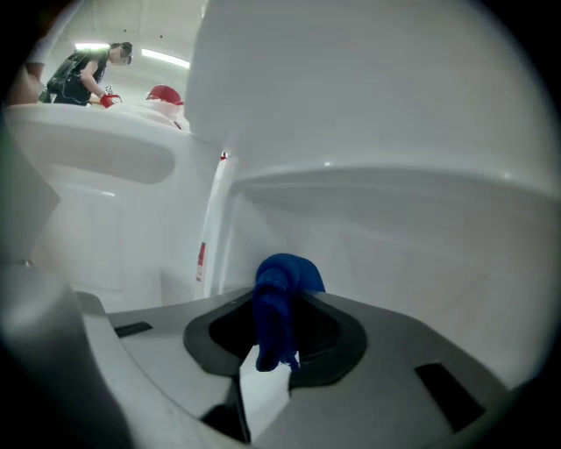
Can you tell how much farther the camera is from point (159, 205) than from point (200, 317)? Answer in cm. Around 2.7 centimeters, I think.
Can you tell how much farther the camera is from point (386, 301) than from point (242, 304)? Answer in cm. Around 4.6 centimeters, I think.
What is the depth value of point (225, 298)? Answer in cm. Somewhere near 7.9 centimeters.
Give the depth of point (163, 193) relative to the camera. Answer in cm. Somewhere near 8.1 centimeters.
Range to point (166, 294)? Answer in cm. Looks like 8.2 centimeters.
